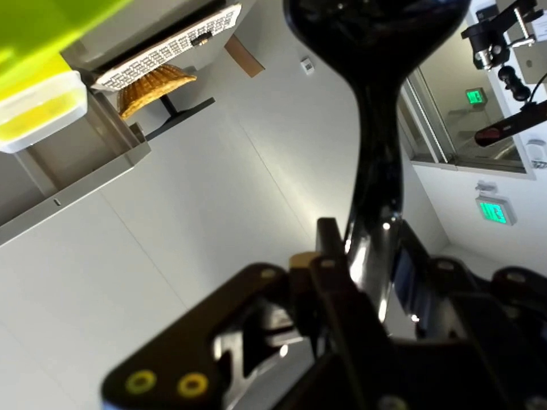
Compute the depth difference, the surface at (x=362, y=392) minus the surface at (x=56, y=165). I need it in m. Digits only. -0.593
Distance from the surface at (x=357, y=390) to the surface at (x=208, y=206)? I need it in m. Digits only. 3.032
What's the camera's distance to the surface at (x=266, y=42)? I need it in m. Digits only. 3.100
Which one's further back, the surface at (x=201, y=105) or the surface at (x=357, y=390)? surface at (x=201, y=105)
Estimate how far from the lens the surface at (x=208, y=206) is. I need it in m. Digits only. 3.064
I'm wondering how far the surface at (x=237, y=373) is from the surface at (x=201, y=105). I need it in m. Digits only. 2.970
